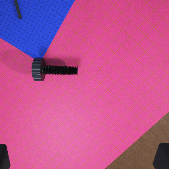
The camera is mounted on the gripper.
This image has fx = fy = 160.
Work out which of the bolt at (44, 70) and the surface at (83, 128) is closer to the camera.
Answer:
The bolt at (44, 70), I think.
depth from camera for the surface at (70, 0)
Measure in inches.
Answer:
Estimated at 12.3 inches.
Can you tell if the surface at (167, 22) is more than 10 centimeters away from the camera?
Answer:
Yes.
